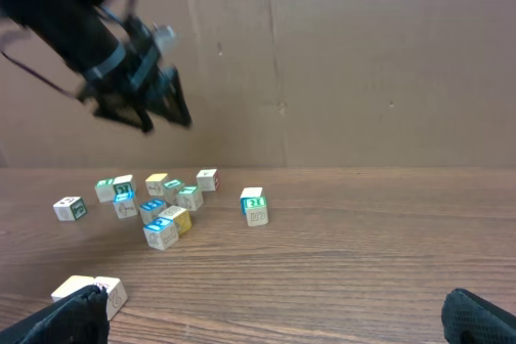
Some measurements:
Q1. If a person looks straight into the lens, is the ball-marked cube at pixel <161, 231> on their right side relative to the green-faced cube at pixel <70, 208>?
A: no
B: yes
A1. A: no

Q2. If the image were spun a whole turn in its own plane, would the ball-marked cube at pixel <161, 231> lie to the right or left of the green-faced cube at pixel <70, 208>?
A: right
B: left
A2. A: right

